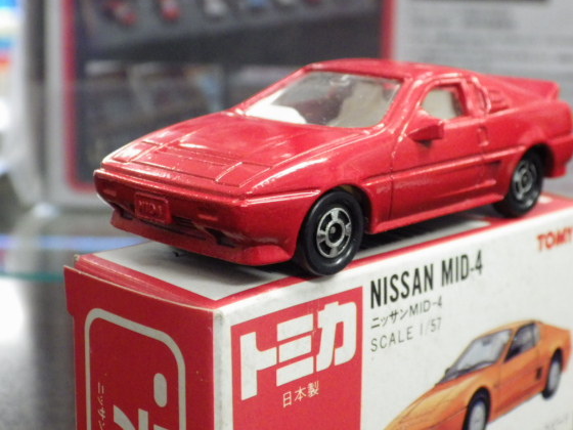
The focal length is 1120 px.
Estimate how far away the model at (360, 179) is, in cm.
16.0
